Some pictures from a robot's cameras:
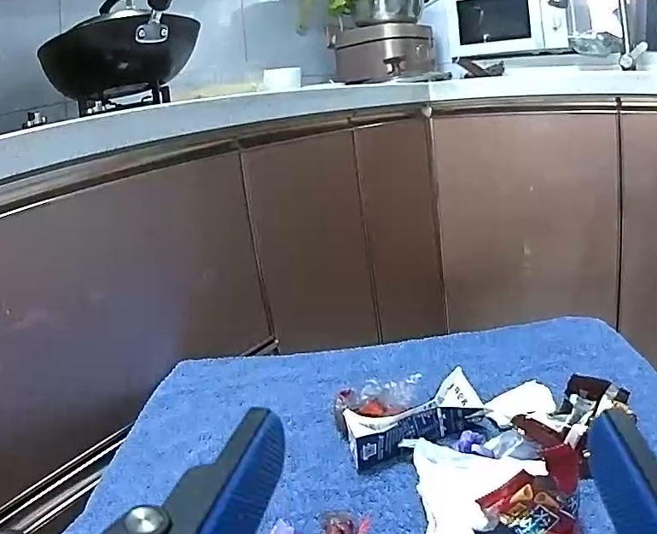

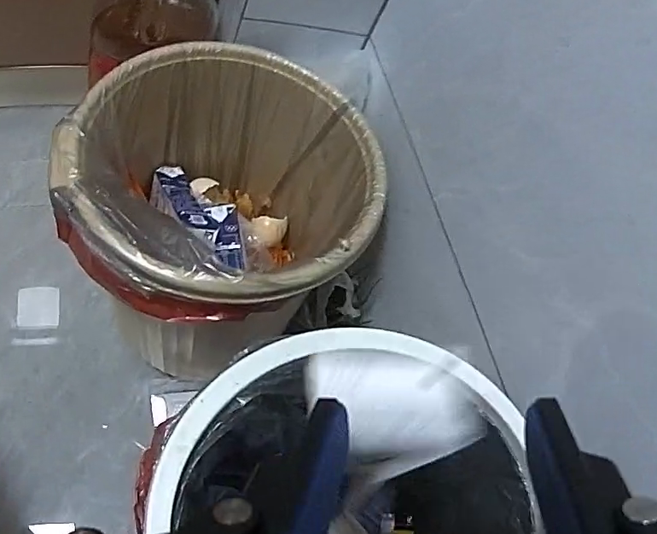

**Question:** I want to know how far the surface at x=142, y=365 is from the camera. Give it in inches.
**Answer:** About 23 in from the camera.

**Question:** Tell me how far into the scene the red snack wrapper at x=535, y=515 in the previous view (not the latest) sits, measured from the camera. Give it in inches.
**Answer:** Approximately 12 in.

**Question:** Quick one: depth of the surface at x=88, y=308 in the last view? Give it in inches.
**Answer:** The depth is 23 in.

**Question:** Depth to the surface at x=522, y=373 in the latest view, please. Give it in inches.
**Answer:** Around 13 in.

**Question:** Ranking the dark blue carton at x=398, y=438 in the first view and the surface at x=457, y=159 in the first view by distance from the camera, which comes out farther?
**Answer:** The surface at x=457, y=159 in the first view, I'd say.

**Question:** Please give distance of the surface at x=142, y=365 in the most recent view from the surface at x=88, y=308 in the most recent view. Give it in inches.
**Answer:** Somewhere around 4 in.

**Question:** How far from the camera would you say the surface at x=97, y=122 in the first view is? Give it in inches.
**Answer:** Around 22 in.

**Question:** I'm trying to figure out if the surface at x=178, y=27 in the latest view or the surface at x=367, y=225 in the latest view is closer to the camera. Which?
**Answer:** The closer one is the surface at x=367, y=225 in the latest view.

